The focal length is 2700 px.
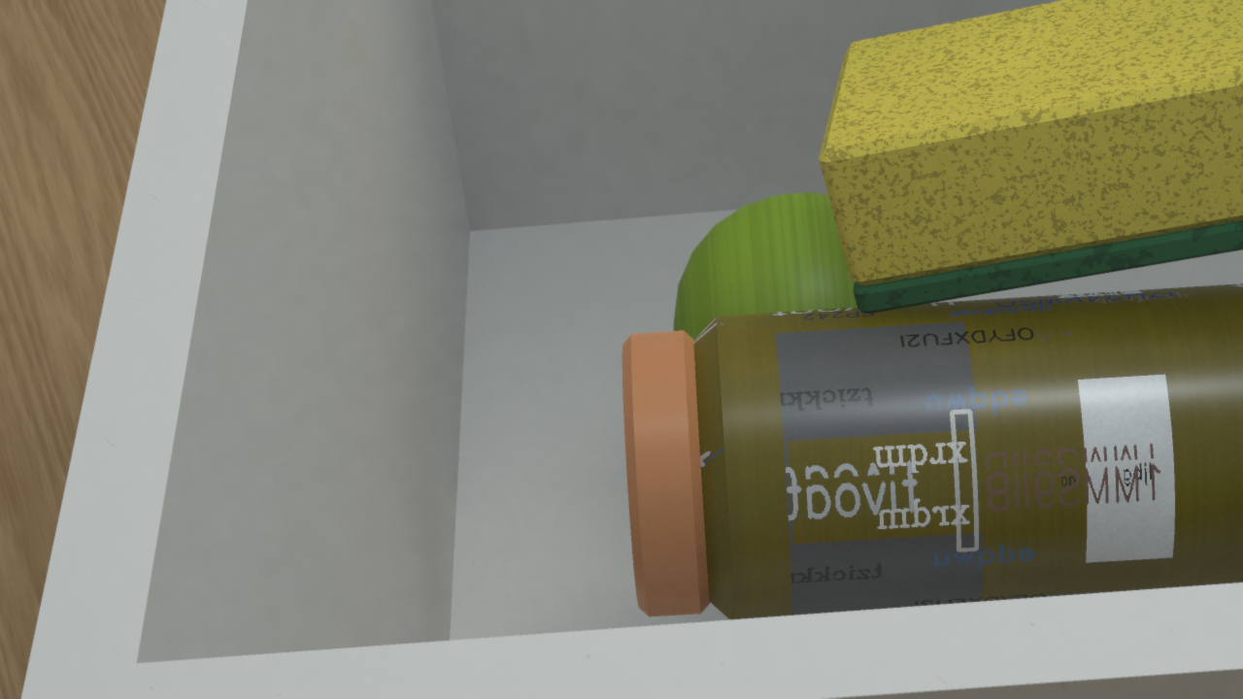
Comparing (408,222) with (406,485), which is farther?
(408,222)

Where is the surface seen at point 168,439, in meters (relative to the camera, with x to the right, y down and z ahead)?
(-0.058, 0.012, 0.345)

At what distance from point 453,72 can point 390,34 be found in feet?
0.33

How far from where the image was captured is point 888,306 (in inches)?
22.00

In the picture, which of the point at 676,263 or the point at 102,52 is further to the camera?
the point at 102,52

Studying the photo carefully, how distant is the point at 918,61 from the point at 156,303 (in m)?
0.25

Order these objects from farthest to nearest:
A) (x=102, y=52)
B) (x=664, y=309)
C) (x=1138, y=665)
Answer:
(x=102, y=52) > (x=664, y=309) > (x=1138, y=665)

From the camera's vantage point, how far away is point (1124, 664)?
302 mm

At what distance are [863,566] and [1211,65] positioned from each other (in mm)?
121

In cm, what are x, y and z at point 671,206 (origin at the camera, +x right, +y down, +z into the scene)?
(1.3, -3.8, 72.1)

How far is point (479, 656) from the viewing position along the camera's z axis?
31.2cm

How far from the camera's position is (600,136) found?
705 mm

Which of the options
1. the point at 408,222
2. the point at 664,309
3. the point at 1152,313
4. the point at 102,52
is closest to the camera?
the point at 1152,313

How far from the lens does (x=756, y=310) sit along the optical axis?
601 mm

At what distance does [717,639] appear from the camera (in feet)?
1.02

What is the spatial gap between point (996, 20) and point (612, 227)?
0.535 ft

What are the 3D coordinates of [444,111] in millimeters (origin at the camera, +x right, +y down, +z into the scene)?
(-45, -61, 686)

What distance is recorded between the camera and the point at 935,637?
1.009 feet

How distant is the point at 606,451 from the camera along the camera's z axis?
655 mm

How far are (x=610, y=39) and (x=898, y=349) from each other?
16.9 cm

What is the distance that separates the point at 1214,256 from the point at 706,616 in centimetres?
17.5

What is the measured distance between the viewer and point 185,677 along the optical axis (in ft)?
1.03

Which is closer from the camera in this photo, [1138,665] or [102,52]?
[1138,665]
